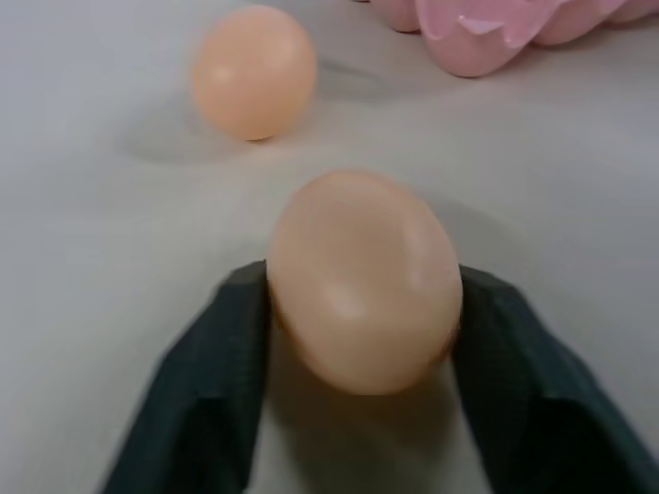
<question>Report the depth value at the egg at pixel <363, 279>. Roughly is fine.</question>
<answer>0.08m</answer>
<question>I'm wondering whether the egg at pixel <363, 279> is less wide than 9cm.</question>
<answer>Yes</answer>
